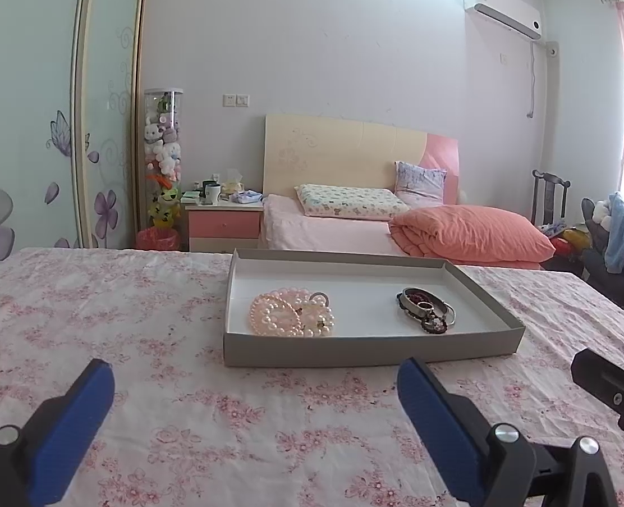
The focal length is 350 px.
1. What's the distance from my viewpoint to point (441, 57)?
2.29 meters
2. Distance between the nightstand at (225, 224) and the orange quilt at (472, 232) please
1.40 meters
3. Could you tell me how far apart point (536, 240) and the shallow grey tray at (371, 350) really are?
1.47 meters
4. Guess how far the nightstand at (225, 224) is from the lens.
2.05 meters
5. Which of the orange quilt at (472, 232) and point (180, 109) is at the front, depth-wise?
the orange quilt at (472, 232)
